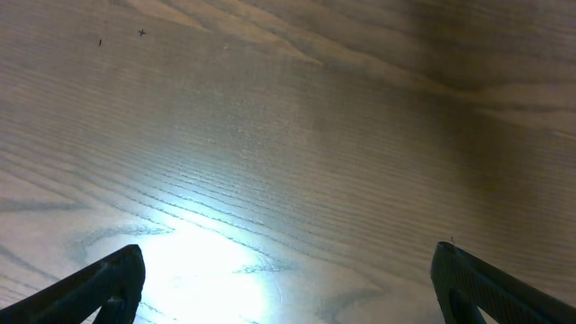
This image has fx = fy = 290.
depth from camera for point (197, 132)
around 260 millimeters

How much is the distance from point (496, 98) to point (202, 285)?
around 315 millimeters

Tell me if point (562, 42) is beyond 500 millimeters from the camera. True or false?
false

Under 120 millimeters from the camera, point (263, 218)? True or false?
false

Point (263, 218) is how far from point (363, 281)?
around 108 millimeters

